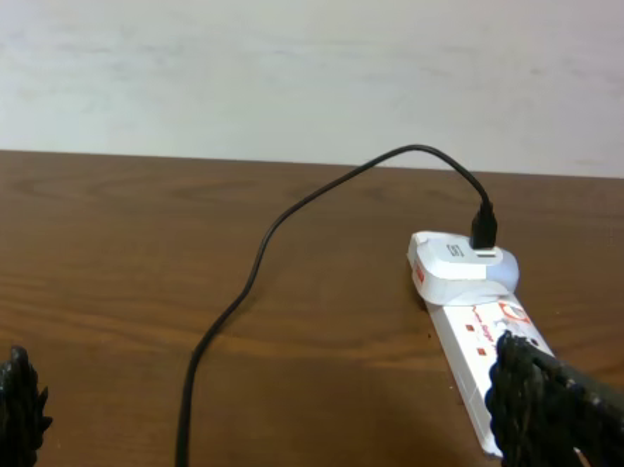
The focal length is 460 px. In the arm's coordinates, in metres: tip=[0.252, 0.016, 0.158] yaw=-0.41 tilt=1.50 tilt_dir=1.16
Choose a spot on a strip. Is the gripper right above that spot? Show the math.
Strip: at (469, 304)
Going straight down, the gripper lands: below the picture
Offset right in the picture ≈ 0.155 m
Offset up in the picture ≈ 0.198 m
Picture right, in the arm's axes = (cos(yaw), sin(yaw)) = (cos(-0.41), sin(-0.41)) = (0.917, -0.399)
Picture up, in the arm's axes = (-sin(yaw), cos(yaw)) = (0.399, 0.917)
Move = offset right * picture right + offset up * picture up = 0.155 * (0.917, -0.399) + 0.198 * (0.399, 0.917) = (0.221, 0.120) m
Target = tip + move = (0.252, 0.016) + (0.221, 0.120) = (0.473, 0.136) m
Distance to move = sqrt(0.221^2 + 0.120^2) = 0.251 m
Lined up (within 0.02 m)? 0.251 >= 0.02, so no
